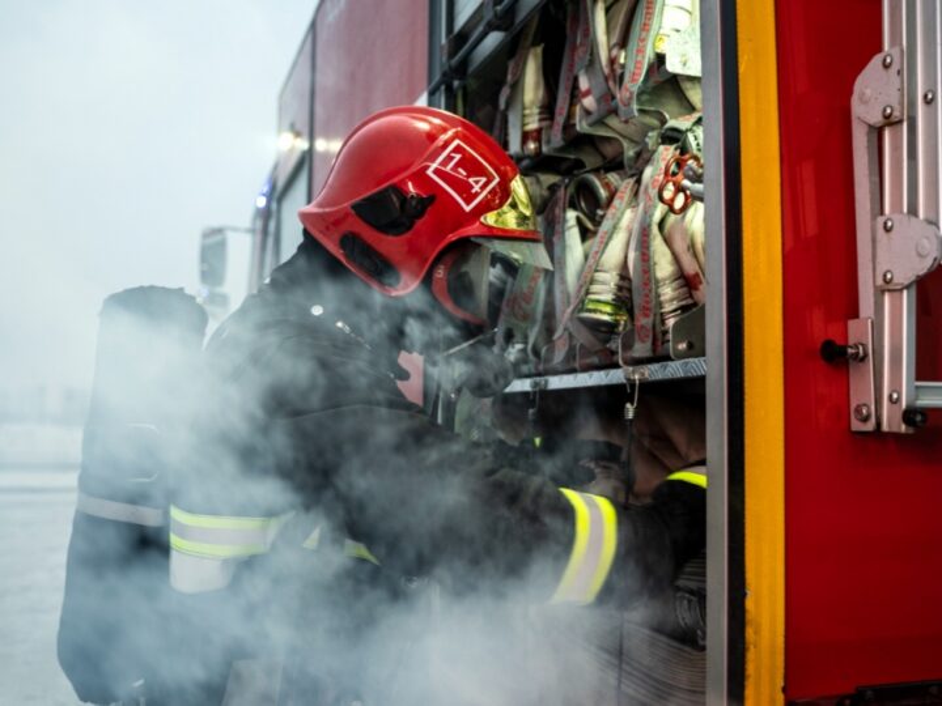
Is the red firefighter helmet at (421, 200) or is pixel (722, 369) the farther one from the camera? Return JSON.
Answer:
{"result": "red firefighter helmet at (421, 200)"}
Check whether the firefighter's turnout jacket at (369, 501) lies at a greater depth than the equipment strap at (644, 258). Return JSON.
Answer:
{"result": false}
What's the depth to the metal shelf at (616, 377) (metres)? Return JSON.
Answer:
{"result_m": 1.59}
camera to pixel (236, 514) distance pls
[metres] Return JSON.
Answer:
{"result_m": 1.36}
Guess how far pixel (679, 514) is from the lens. [metres] Return JSON.
Answer:
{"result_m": 1.33}
Guess how far pixel (743, 75) is from the lens. [metres] Return JSON.
Answer:
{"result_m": 1.16}
dist the metal shelf at (616, 377) to the equipment strap at (644, 258) (metres)? Return JSON.
Answer:
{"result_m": 0.17}
